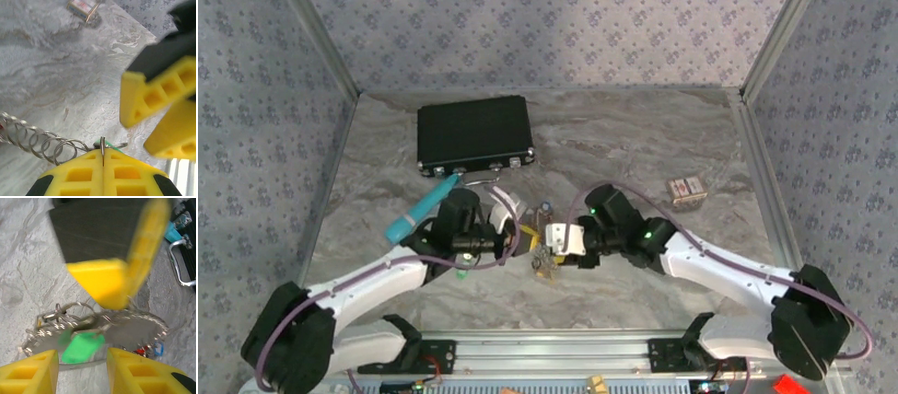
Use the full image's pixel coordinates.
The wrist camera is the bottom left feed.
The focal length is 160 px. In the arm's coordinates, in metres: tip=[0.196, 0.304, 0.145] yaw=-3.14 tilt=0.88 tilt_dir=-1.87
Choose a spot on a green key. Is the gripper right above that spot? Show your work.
Green key: pixel (81, 347)
Where the gripper would land: (75, 357)
Offset right in the picture ≈ 0.003 m
Offset up in the picture ≈ 0.007 m
Picture right, in the arm's axes = (cos(yaw), sin(yaw)) = (cos(-3.14), sin(-3.14)) = (-1.000, -0.002)
Picture up, in the arm's axes = (-sin(yaw), cos(yaw)) = (0.002, -1.000)
Move = offset right × picture right + offset up × picture up = 0.003 × (-1.000, -0.002) + 0.007 × (0.002, -1.000) = (-0.003, -0.007) m
Target = tip + move = (0.196, 0.304) + (-0.003, -0.007) = (0.193, 0.297) m
Length of the move = √((-0.003)² + (-0.007)²) = 0.008 m
Lined up (within 0.02 m)? 0.008 < 0.02, so yes
